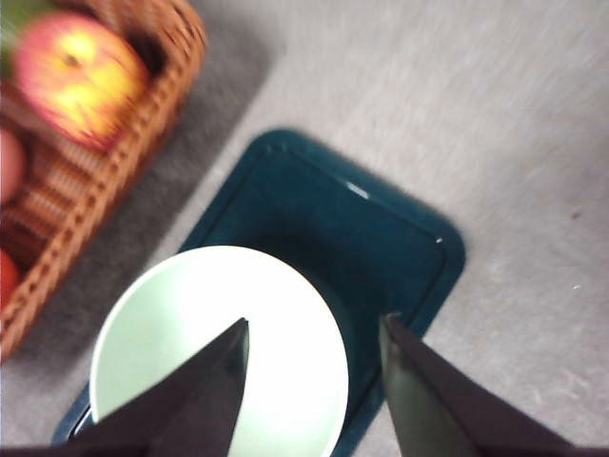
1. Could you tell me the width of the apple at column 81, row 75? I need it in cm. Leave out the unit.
6.9
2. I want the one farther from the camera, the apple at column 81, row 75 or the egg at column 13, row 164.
egg
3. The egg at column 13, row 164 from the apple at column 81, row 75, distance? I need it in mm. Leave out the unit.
103
